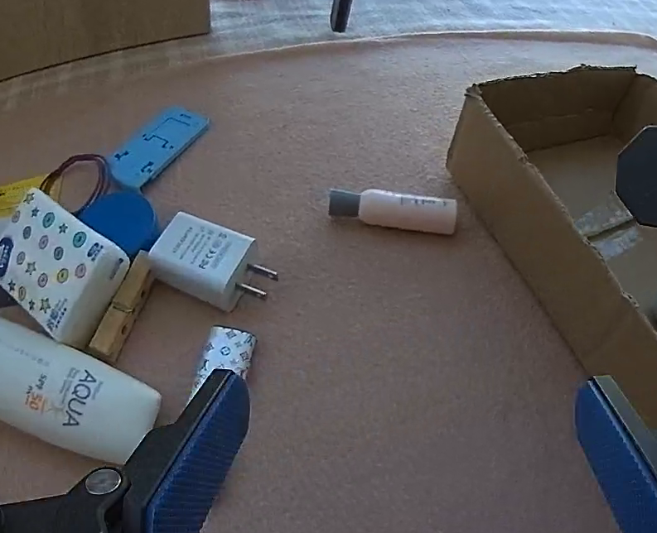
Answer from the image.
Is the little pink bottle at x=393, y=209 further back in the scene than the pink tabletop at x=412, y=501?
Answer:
Yep
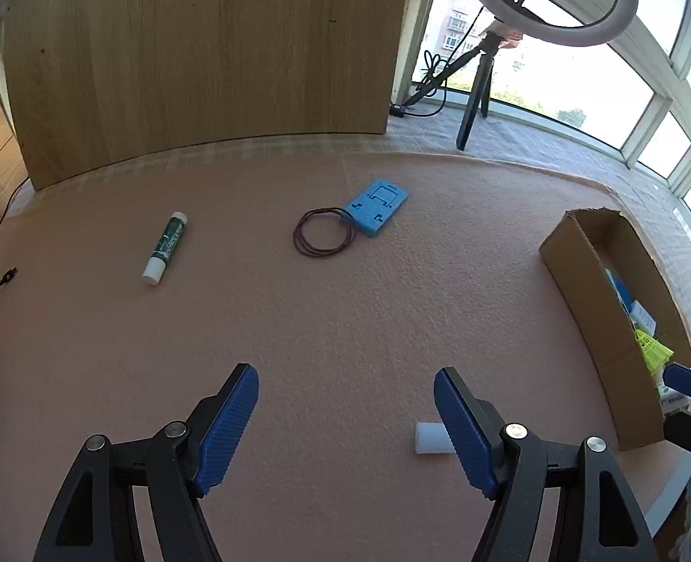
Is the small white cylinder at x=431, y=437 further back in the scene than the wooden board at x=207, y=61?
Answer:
Nope
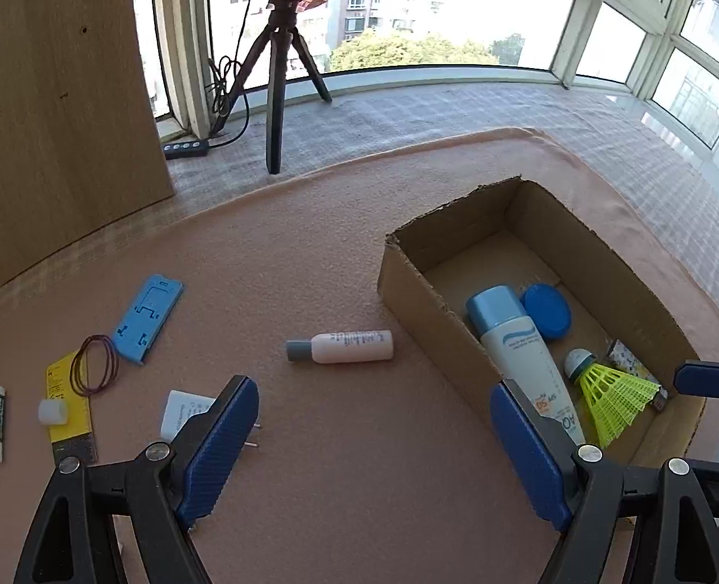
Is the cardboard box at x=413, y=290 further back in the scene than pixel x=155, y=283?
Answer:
Nope
